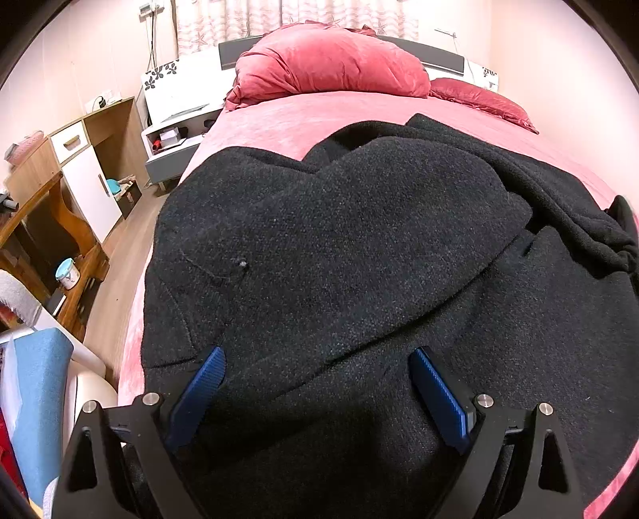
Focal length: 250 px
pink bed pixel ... (288, 120)
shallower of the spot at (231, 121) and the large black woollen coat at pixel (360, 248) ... The large black woollen coat at pixel (360, 248).
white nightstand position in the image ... (176, 140)
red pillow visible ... YES.
